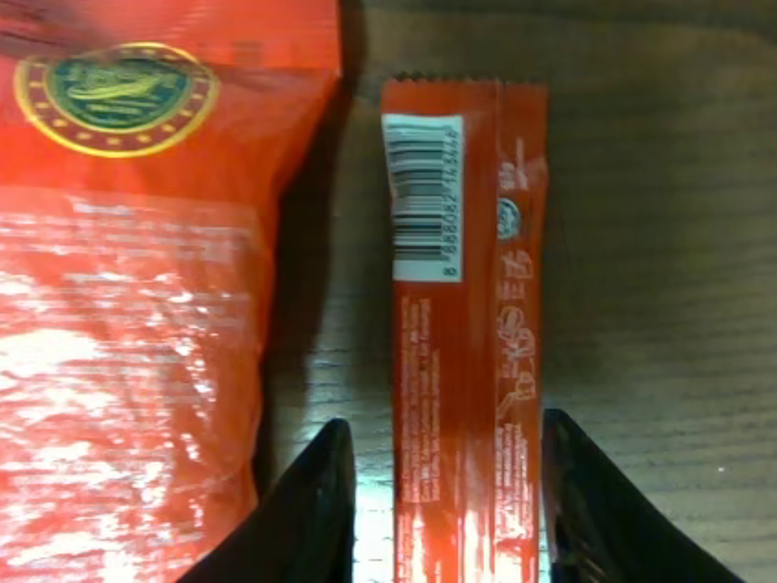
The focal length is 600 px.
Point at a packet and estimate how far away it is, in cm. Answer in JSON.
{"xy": [462, 125], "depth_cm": 11.6}
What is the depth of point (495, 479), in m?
0.11
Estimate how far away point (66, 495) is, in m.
0.09
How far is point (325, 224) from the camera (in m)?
0.12
